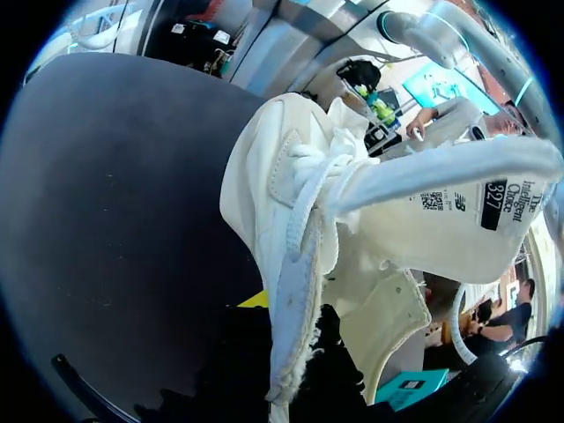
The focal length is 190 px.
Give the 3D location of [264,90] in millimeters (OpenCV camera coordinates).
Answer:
(-61, -493, 610)

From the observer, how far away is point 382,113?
1.511 meters

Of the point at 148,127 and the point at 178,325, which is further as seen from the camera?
the point at 148,127

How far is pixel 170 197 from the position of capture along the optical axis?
19.6 cm

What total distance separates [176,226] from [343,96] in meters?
1.971

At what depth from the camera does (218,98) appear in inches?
12.36

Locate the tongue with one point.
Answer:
[441, 211]

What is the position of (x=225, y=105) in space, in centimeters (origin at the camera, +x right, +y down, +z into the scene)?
(-11.0, -22.1, 31.4)

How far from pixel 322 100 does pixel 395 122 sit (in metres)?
0.860

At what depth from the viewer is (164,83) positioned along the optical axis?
251 millimetres

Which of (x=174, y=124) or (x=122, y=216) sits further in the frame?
(x=174, y=124)

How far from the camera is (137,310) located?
0.128 meters

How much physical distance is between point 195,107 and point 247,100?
0.137 metres

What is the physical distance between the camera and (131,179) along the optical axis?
173 mm

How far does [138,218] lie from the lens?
0.165 metres

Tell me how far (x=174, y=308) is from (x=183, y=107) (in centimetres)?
31.3

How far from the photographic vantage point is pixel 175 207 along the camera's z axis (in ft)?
0.640

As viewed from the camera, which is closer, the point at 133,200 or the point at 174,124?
the point at 133,200
